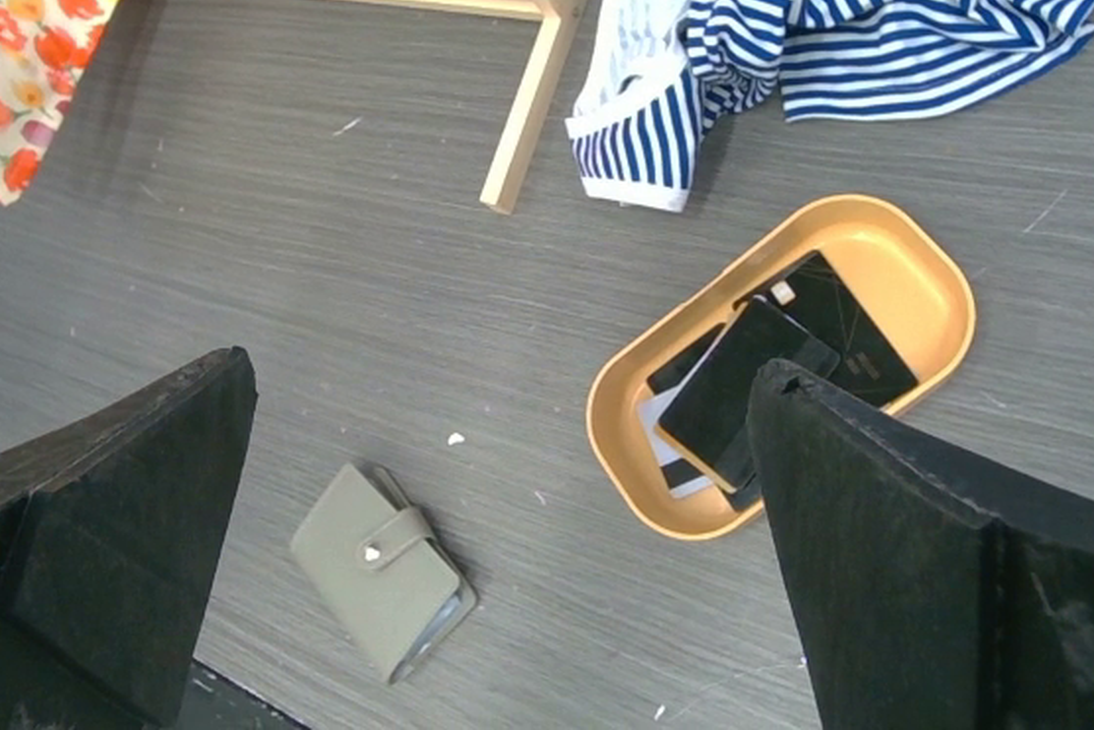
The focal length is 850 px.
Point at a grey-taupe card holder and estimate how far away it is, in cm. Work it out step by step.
Pixel: (394, 591)
Edges: (325, 492), (435, 643)
Size in pixels = √((435 − 325)² + (643 − 492)²) = 187 px
Real size ≈ 11.0 cm
Distance = focal length × real size ÷ size in pixels = 850 × 11.0 ÷ 187 = 50.0 cm
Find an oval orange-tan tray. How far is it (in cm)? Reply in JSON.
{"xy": [904, 278], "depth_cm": 42.7}
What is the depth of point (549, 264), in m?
0.518
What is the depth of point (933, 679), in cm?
8.5
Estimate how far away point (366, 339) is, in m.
0.561
